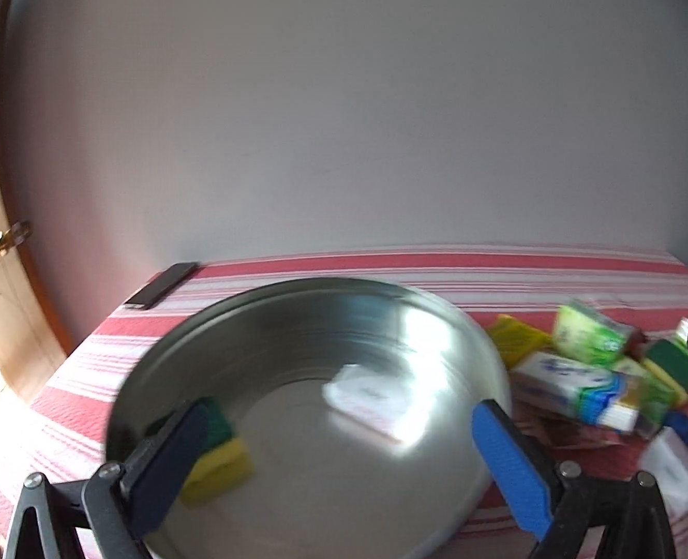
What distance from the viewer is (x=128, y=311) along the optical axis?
1.424ft

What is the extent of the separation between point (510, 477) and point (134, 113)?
689 mm

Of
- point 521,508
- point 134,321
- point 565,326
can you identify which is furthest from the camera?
point 134,321

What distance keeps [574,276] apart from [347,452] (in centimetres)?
40.5

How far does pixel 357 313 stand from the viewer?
0.290 metres

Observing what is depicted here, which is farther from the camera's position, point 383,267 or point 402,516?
point 383,267

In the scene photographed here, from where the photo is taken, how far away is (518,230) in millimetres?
485

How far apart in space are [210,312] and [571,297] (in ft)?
1.372

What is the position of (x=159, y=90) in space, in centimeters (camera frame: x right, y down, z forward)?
(-32.3, -35.0, 42.2)

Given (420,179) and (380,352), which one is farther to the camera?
(420,179)

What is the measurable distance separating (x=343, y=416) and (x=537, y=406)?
146 mm

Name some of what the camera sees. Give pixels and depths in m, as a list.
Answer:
- black phone (162, 284): 0.489 m
- red striped cloth (529, 263): 0.423 m
- white packet (374, 403): 0.201 m
- yellow-and-green sponge (224, 455): 0.180 m
- steel bowl (296, 289): 0.295 m

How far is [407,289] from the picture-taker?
26.0 centimetres

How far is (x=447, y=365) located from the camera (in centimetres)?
22.5

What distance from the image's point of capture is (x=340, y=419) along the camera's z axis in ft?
0.721

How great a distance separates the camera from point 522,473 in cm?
6.3

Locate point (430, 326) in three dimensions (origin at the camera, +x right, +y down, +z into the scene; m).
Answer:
(0.069, 0.037, 0.245)

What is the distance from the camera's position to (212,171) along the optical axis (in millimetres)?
492
